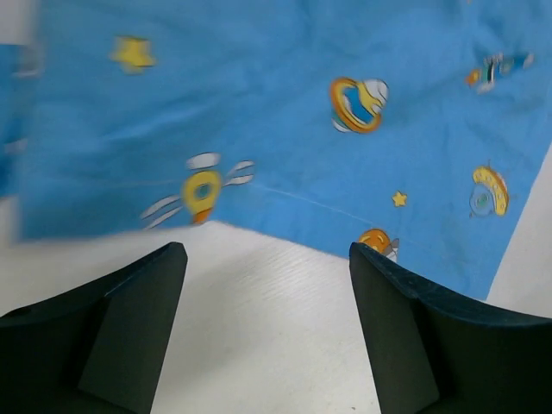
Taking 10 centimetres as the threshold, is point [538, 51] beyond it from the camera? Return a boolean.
True
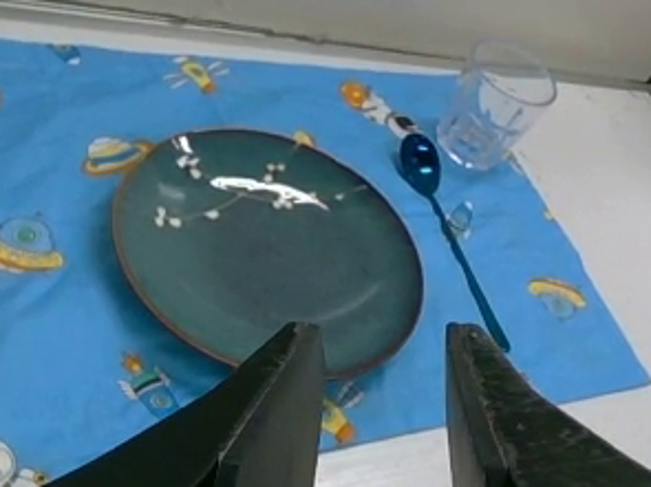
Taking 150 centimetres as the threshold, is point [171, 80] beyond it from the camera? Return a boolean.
False
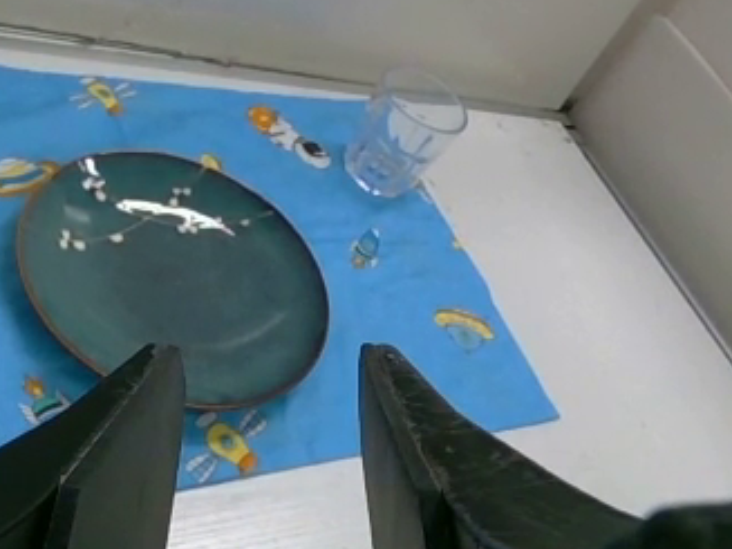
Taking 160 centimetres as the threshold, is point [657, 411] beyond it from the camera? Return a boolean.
False
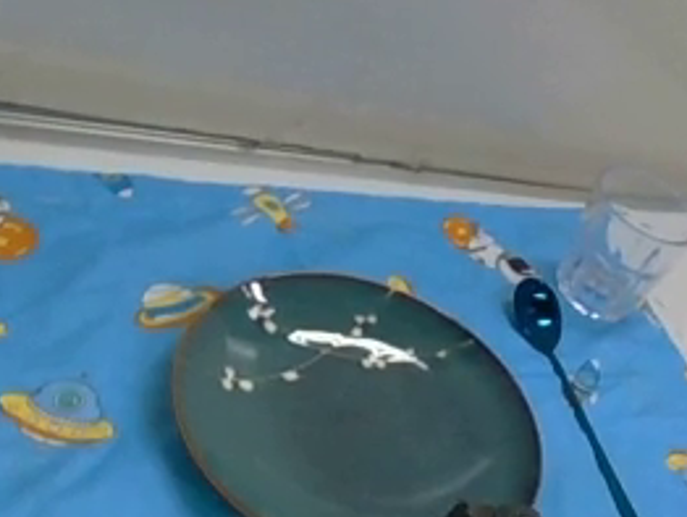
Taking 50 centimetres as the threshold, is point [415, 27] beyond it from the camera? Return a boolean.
True
